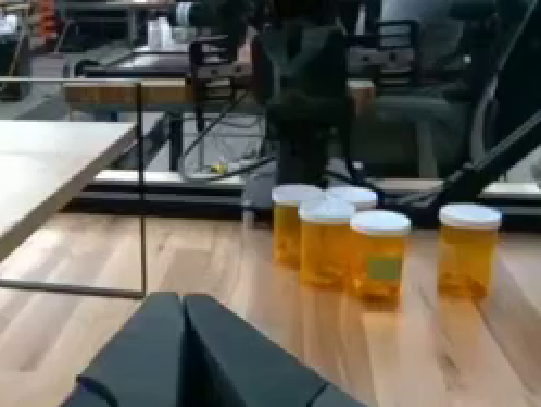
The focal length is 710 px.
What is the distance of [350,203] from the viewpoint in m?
0.63

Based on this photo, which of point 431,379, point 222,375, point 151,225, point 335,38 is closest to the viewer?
point 222,375

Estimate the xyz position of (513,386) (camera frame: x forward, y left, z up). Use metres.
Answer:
(0.491, -0.152, -0.118)

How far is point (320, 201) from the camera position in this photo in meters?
0.62

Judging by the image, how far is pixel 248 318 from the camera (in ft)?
1.83

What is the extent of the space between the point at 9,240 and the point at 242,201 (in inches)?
18.91

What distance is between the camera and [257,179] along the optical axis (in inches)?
32.42

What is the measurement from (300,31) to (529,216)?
317mm

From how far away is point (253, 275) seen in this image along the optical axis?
2.092 feet

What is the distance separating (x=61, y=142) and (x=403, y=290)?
12.37 inches

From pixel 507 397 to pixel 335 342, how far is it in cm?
11.5

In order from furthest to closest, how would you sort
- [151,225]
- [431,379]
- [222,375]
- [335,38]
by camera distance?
[151,225] → [335,38] → [431,379] → [222,375]

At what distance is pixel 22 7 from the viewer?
4852 millimetres

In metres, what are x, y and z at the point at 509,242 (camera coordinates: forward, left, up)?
(0.744, -0.226, -0.038)

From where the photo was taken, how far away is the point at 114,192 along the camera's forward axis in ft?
2.62

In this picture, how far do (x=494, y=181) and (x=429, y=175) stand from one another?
71 millimetres

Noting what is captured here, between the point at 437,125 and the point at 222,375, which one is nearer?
the point at 222,375

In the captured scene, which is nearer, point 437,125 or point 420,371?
point 420,371

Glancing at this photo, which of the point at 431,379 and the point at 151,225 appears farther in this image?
the point at 151,225

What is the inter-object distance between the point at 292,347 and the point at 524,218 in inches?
14.08

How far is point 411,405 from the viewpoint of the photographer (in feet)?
1.50

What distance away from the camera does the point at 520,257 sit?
70.7 cm

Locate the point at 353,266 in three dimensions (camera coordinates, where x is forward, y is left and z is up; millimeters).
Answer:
(599, -64, -52)
